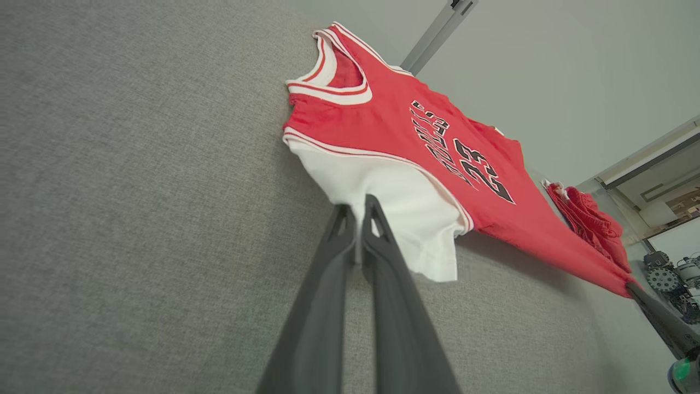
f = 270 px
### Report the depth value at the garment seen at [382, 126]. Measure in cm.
25.1 cm

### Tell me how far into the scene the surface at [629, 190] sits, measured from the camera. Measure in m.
3.589 m

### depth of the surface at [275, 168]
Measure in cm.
17.8 cm

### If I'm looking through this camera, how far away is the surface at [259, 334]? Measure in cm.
13.1 cm

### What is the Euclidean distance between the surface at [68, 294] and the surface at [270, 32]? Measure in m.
0.265 m

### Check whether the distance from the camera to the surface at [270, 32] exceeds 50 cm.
no

